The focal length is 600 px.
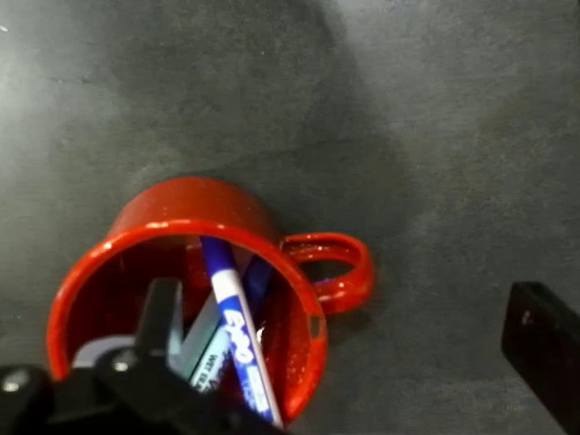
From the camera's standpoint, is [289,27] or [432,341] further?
[432,341]

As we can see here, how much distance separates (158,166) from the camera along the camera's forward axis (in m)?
0.26

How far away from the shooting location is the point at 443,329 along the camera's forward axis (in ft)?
0.96

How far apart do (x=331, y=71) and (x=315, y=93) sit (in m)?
0.01

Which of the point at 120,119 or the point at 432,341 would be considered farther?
the point at 432,341

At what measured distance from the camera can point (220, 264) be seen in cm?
21.2

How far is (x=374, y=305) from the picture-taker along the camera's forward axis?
0.28 metres

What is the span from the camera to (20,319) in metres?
0.27

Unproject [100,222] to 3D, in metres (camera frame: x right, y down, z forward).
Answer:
(-0.085, 0.002, 0.261)

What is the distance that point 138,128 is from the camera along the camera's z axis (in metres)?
0.25

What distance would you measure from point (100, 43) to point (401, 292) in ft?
0.57

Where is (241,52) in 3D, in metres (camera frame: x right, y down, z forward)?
(-0.020, -0.067, 0.245)

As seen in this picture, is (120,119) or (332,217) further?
(332,217)

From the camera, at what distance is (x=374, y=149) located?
0.26 m

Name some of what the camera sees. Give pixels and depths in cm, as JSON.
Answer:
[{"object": "blue-and-white Expo marker", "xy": [239, 332], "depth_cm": 20.4}, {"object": "pale wet-erase marker", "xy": [210, 353], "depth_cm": 21.0}]

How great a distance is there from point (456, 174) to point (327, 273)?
0.07 m

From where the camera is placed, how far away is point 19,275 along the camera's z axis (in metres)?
0.26

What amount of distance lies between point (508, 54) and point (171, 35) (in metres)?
0.14
